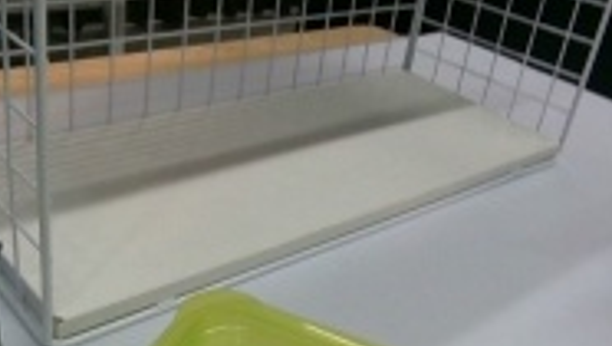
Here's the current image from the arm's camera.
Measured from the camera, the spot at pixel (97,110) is 464 millimetres away.
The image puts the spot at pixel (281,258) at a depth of 363 millimetres.
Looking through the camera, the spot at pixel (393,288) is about 362 millimetres away.
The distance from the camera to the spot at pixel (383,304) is 350 millimetres.
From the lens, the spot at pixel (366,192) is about 421 millimetres away.
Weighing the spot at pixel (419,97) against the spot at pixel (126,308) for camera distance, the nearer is the spot at pixel (126,308).
